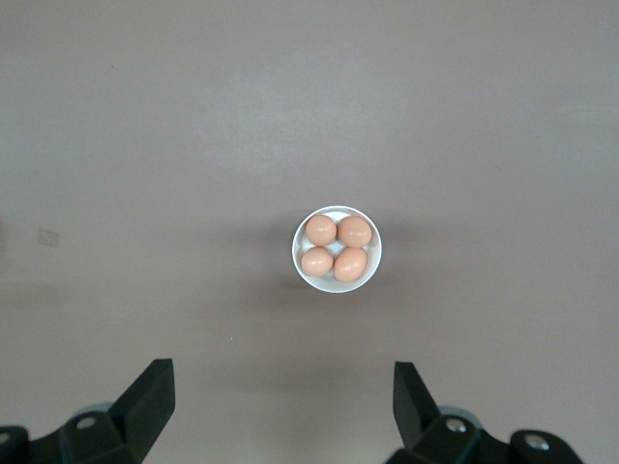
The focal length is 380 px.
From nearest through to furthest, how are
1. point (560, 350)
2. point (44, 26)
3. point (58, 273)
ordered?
point (44, 26)
point (58, 273)
point (560, 350)

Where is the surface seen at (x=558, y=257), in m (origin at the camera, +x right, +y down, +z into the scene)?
(0.371, 0.036, 0.557)

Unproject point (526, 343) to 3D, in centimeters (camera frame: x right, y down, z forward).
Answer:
(33.6, 17.2, 58.0)

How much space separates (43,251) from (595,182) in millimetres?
812

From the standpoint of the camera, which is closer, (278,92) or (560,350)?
(278,92)

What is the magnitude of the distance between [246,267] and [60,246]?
0.272 meters

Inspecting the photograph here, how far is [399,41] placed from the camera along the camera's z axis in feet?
1.645

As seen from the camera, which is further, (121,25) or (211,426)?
(211,426)

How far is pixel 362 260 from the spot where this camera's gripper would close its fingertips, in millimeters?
352

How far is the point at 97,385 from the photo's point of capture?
0.580m

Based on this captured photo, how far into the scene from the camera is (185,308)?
1.841ft

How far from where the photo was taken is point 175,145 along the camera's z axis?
52.0 cm

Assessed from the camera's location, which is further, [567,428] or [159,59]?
[567,428]

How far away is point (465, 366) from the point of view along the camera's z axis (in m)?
0.586

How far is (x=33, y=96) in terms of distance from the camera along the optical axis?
1.657ft

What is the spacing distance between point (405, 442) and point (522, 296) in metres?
0.524

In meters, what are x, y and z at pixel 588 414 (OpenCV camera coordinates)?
(0.449, 0.294, 0.603)

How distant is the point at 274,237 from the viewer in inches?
21.45

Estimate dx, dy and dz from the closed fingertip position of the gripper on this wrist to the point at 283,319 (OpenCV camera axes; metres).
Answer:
(-0.032, 0.070, 0.403)

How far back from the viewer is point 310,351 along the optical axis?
22.71 inches

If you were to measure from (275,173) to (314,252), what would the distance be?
12.7 centimetres

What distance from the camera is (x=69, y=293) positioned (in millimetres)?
554

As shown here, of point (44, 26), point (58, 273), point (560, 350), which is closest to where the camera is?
point (44, 26)

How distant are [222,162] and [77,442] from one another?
45.9cm

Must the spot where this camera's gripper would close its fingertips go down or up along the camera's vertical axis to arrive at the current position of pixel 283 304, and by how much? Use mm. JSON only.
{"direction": "down", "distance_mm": 46}

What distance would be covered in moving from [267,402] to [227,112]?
0.444 meters

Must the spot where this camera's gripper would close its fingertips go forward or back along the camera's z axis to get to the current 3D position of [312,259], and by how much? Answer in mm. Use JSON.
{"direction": "forward", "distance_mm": 336}
